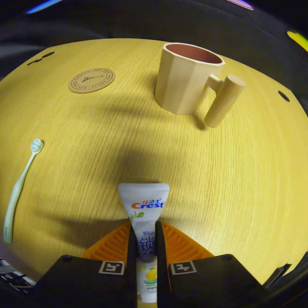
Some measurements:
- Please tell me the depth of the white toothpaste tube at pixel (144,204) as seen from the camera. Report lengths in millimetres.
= 130
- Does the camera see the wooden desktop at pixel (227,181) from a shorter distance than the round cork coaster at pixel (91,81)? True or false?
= True.
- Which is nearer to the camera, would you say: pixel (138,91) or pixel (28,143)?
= pixel (28,143)
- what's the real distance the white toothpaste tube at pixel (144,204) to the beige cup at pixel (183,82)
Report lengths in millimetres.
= 155
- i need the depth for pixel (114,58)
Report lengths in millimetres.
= 283
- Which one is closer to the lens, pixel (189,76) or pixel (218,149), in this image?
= pixel (189,76)
